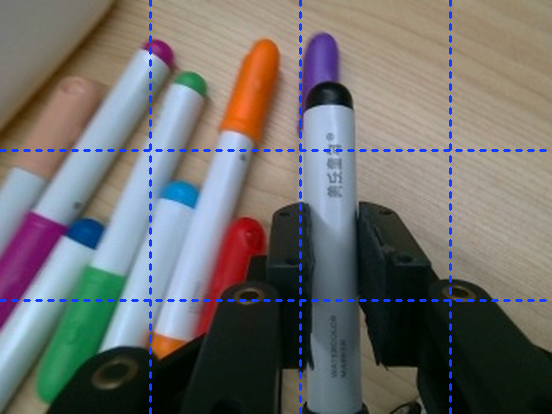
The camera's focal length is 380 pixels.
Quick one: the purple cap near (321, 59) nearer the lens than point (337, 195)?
No.
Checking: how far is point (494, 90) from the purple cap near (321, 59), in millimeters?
79 mm.
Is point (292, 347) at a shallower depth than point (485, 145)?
Yes.
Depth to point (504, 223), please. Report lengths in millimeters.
144 mm.
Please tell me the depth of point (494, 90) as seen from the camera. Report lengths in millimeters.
159 mm.
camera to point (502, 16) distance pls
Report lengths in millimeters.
169 mm.
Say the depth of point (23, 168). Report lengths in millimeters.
154 mm.
